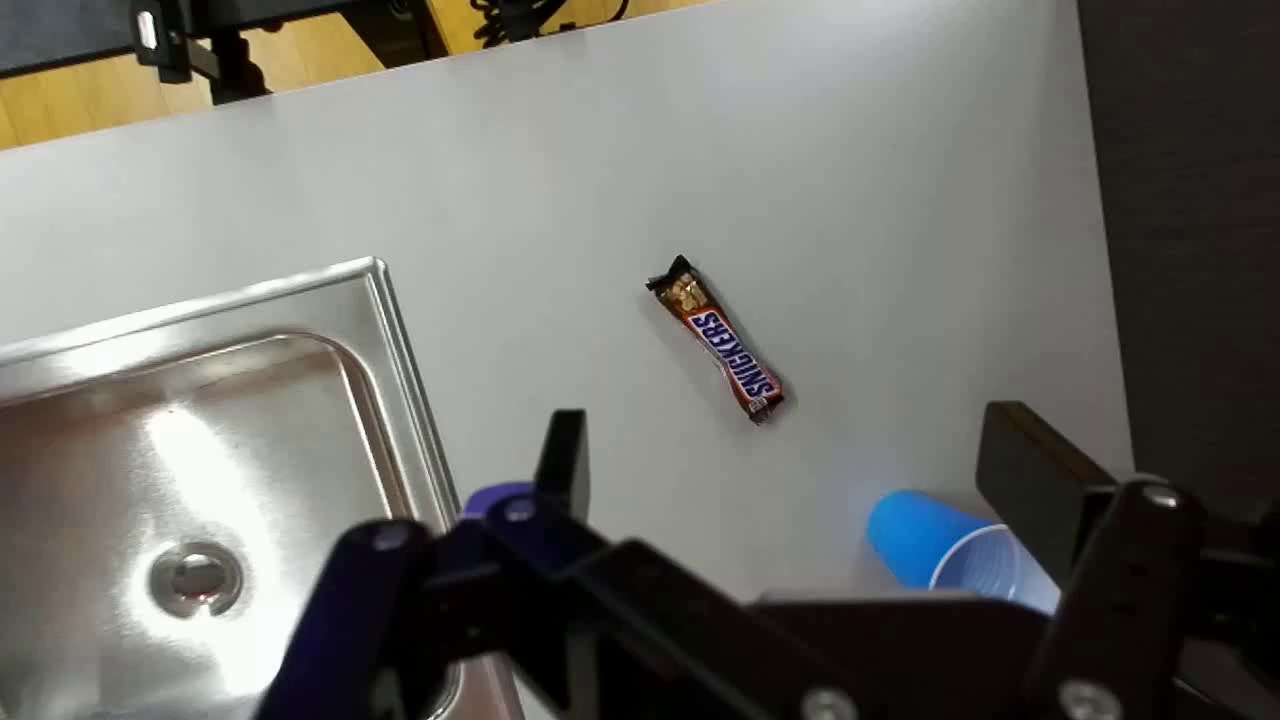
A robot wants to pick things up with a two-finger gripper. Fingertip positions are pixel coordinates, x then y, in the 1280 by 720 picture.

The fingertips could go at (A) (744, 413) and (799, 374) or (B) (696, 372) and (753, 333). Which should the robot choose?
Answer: B

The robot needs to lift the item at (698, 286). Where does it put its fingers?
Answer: [[691, 359], [742, 319]]

